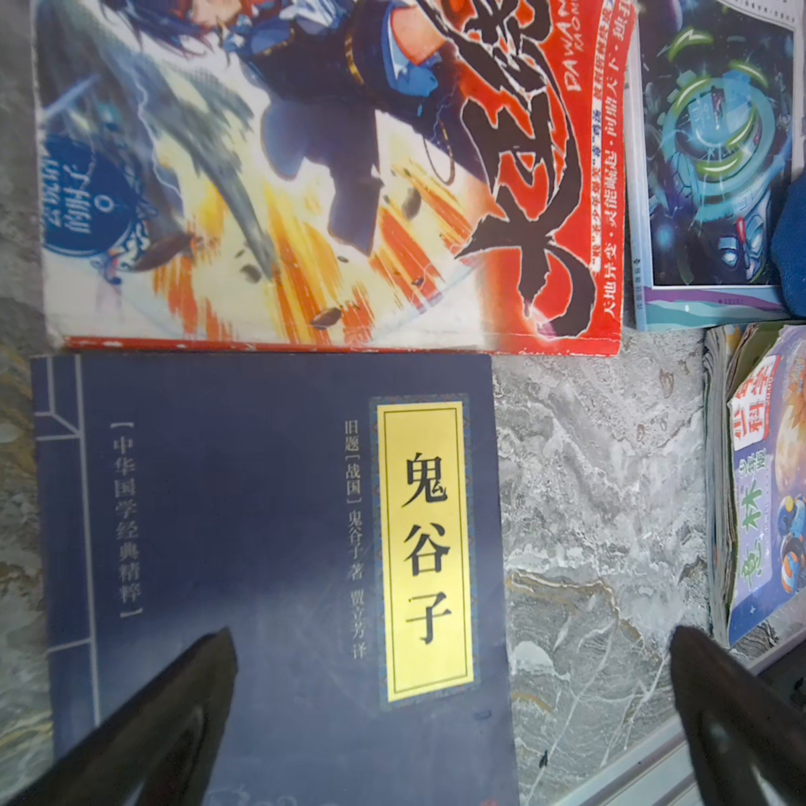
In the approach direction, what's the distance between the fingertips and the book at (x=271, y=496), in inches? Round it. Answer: 2 in ahead.
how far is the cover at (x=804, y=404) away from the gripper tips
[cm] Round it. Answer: 35 cm away.
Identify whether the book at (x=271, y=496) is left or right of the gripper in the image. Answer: Confirmed: left.
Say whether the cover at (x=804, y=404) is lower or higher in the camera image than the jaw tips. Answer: In the camera image, the cover at (x=804, y=404) appears higher than the jaw tips.
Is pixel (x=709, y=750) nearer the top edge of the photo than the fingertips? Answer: No.
